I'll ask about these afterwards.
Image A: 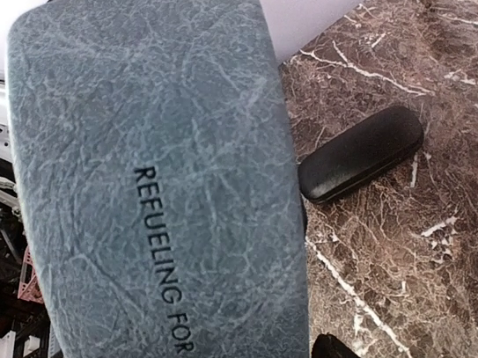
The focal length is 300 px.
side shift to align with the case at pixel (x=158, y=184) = left: 10 mm
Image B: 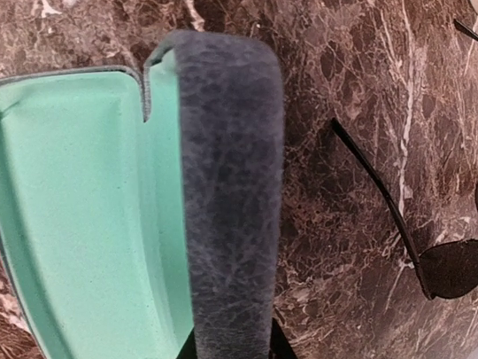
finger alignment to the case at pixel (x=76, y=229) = left: 69 mm and up: 15 mm
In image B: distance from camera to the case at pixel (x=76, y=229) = 118 mm
